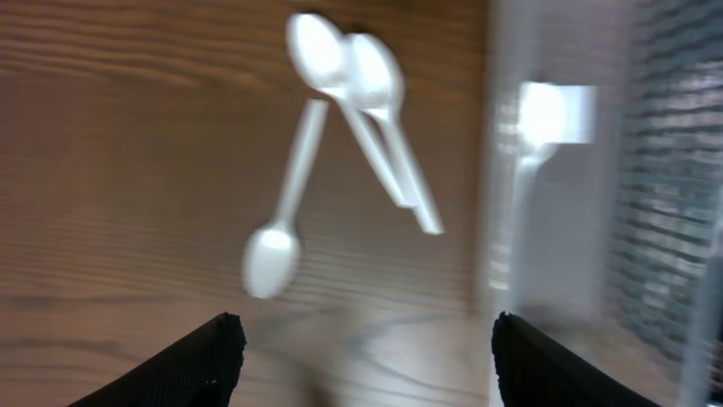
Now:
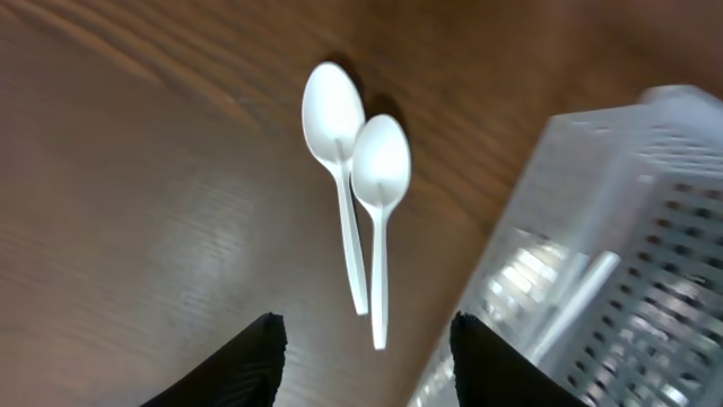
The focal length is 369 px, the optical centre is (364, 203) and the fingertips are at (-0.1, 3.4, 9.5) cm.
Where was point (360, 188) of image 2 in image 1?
[363, 99]
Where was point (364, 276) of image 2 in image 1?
[396, 173]
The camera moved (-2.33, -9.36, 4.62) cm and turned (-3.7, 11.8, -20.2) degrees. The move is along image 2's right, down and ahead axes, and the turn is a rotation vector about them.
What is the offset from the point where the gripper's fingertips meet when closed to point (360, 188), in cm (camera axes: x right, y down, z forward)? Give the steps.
Same point in image 1: (363, 99)
Lens distortion: small
Without the rotation = (363, 99) rotated by (3.7, -11.8, 20.2) degrees = (329, 65)
Parallax in y = 65 - 188 = -123 px
Pixels from centre = 65 - 203 = -138 px
Depth = (focal length * move down - pixels from centre * move ahead) / parallax = (369 * (-9.36) - (-138) * 4.62) / (-123) = (-3453.84 - (-637.56)) / (-123) = -2816.28 / (-123) = 22.9 cm
Right of the camera = (x - centre x) * depth / focal length = (360 - 364) * 22.9 / 369 = -0.2 cm
Down from the camera = (y - centre y) * depth / focal length = (188 - 203) * 22.9 / 369 = -0.9 cm
Offset = (right, down, depth) - fingertips = (-0.2, -0.9, 22.9) - (-0.1, 3.4, 9.5) = (-0.1, -4.3, 13.4) cm
Between the fingers? no
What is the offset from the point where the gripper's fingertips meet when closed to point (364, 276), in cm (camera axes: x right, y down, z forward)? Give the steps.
Same point in image 1: (396, 173)
Lens distortion: small
Without the rotation = (396, 173) rotated by (3.7, -11.8, 20.2) degrees = (334, 149)
Parallax in y = 149 - 276 = -127 px
Pixels from centre = 149 - 203 = -54 px
Depth = (focal length * move down - pixels from centre * move ahead) / parallax = (369 * (-9.36) - (-54) * 4.62) / (-127) = (-3453.84 - (-249.48)) / (-127) = -3204.36 / (-127) = 25.2 cm
Right of the camera = (x - centre x) * depth / focal length = (364 - 364) * 25.2 / 369 = 0.0 cm
Down from the camera = (y - centre y) * depth / focal length = (276 - 203) * 25.2 / 369 = 5.0 cm
Offset = (right, down, depth) - fingertips = (0.0, 5.0, 25.2) - (-0.1, 3.4, 9.5) = (0.1, 1.6, 15.7) cm
Between the fingers? no
